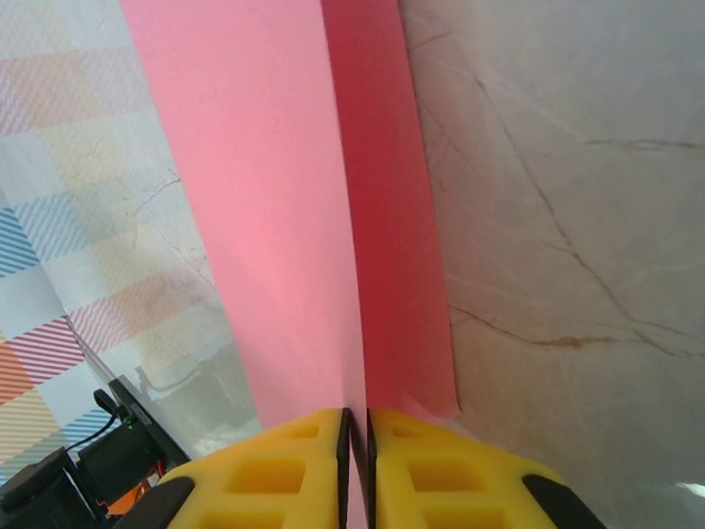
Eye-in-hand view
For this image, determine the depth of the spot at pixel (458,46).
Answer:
Estimated at 6.0 centimetres.
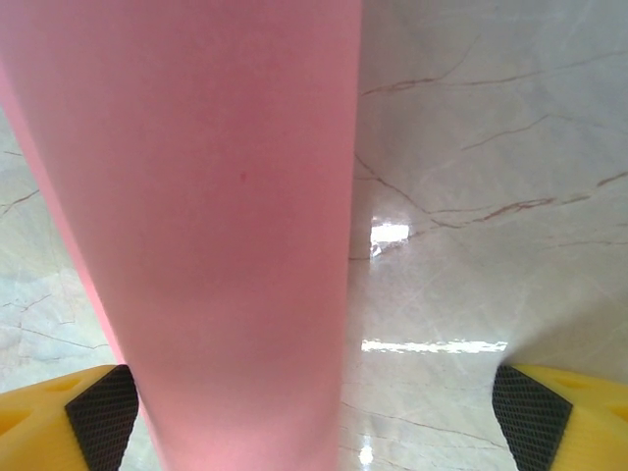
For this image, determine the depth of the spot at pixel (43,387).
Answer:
Estimated at 7.6 centimetres.
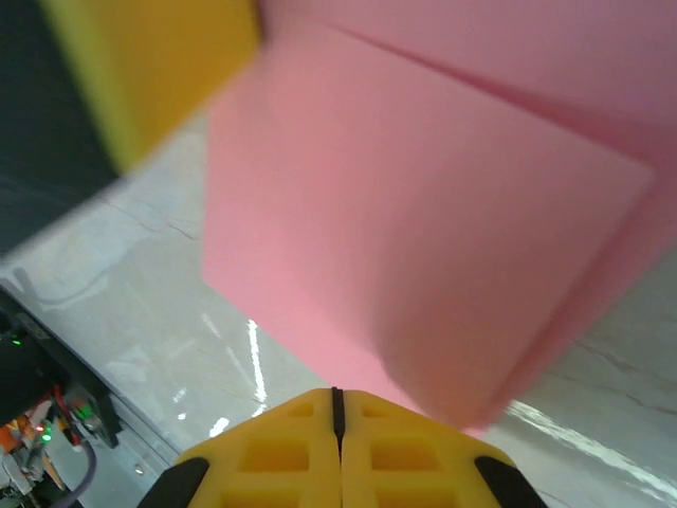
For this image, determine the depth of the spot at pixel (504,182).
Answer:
Estimated at 6.8 centimetres.
